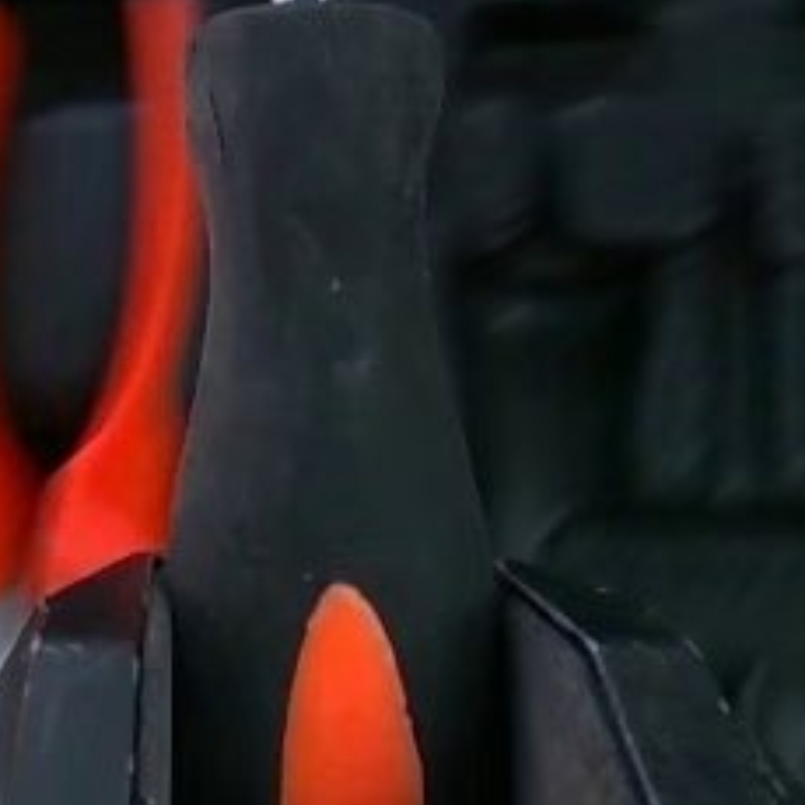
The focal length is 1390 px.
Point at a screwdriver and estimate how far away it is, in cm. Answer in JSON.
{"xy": [334, 701], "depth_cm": 8.6}
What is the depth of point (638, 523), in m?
0.157
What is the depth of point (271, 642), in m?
0.089
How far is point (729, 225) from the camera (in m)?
0.161
